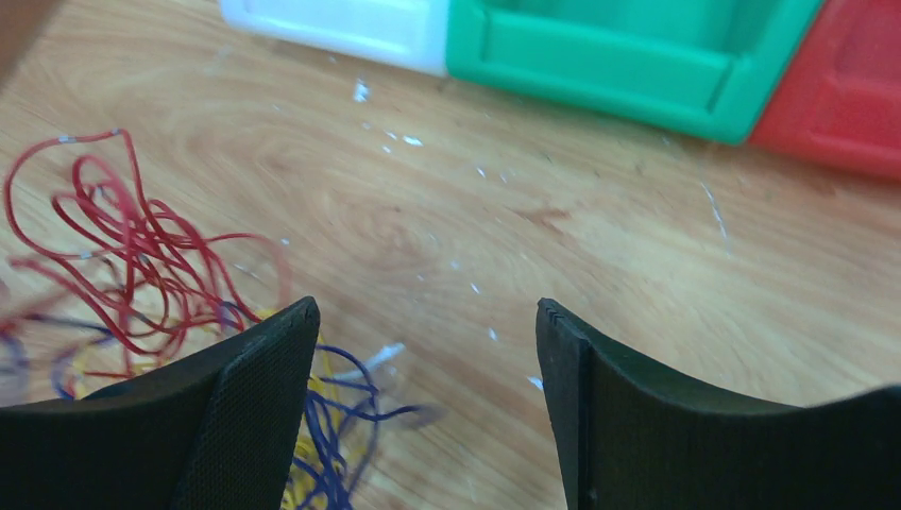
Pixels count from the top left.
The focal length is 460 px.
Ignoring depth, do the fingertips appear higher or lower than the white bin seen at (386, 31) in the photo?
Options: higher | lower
lower
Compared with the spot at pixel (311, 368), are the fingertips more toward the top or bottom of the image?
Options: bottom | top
top
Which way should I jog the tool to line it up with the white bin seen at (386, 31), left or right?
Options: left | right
left
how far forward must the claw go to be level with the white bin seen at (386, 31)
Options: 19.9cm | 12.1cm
12.1cm
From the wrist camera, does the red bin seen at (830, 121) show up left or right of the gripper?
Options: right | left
right
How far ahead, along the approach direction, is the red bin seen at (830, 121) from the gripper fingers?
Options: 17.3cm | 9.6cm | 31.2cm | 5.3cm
5.3cm
